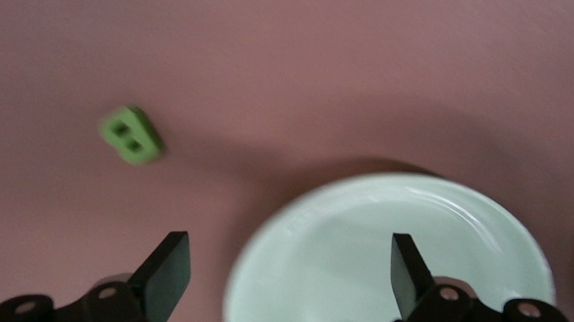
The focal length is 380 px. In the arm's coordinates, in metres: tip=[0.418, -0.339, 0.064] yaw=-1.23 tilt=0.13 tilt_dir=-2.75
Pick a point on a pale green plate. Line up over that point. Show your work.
Pale green plate: at (308, 281)
Where the gripper would land: (294, 208)
Offset right in the image ≈ 0.007 m
Offset up in the image ≈ -0.064 m
Image right, in the arm's axes = (cos(yaw), sin(yaw)) = (cos(-1.23), sin(-1.23)) = (0.334, -0.942)
Image up, in the arm's axes = (-sin(yaw), cos(yaw)) = (0.942, 0.334)
Move = offset right * image right + offset up * image up = 0.007 * (0.334, -0.942) + (-0.064) * (0.942, 0.334) = (-0.058, -0.028) m
Target = tip + move = (0.418, -0.339) + (-0.058, -0.028) = (0.360, -0.367) m
Distance to move = sqrt((-0.058)^2 + (-0.028)^2) = 0.064 m
Lined up before moving (within 0.02 m)? 0.064 >= 0.02, so no
